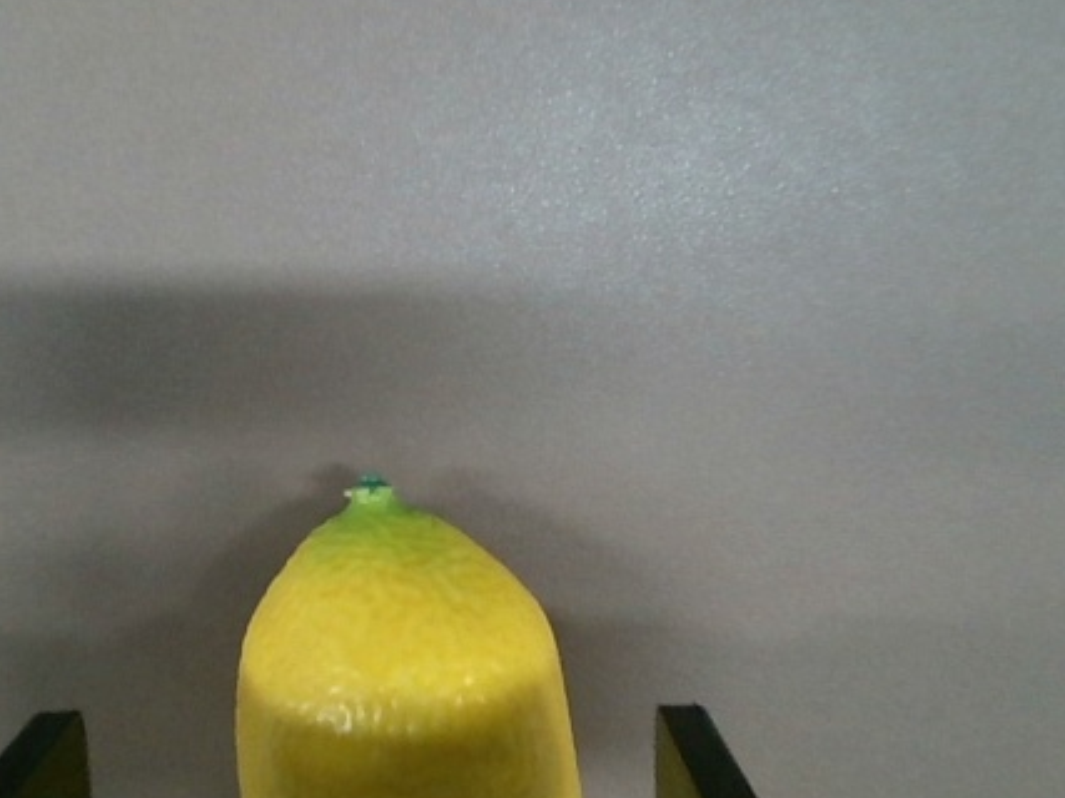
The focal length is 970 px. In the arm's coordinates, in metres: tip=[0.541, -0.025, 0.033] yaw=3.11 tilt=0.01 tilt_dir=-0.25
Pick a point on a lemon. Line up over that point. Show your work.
Lemon: pixel (407, 751)
Spot straight below the gripper: (373, 721)
Error right in the picture ≈ 0.006 m
Error up in the picture ≈ 0.000 m
Picture right, in the arm's axes = (cos(yaw), sin(yaw)) = (cos(3.11), sin(3.11)) = (-1.000, 0.032)
Picture up, in the arm's axes = (-sin(yaw), cos(yaw)) = (-0.032, -1.000)
Move = error right × picture right + error up × picture up = 0.006 × (-1.000, 0.032) + 0.000 × (-0.032, -1.000) = (-0.006, 0.000) m
Target = tip + move = (0.541, -0.025) + (-0.006, 0.000) = (0.535, -0.025) m
Distance to move = √((-0.006)² + 0.000²) = 0.006 m
Lined up to begin with (within 0.02 m)? 0.006 < 0.02, so yes
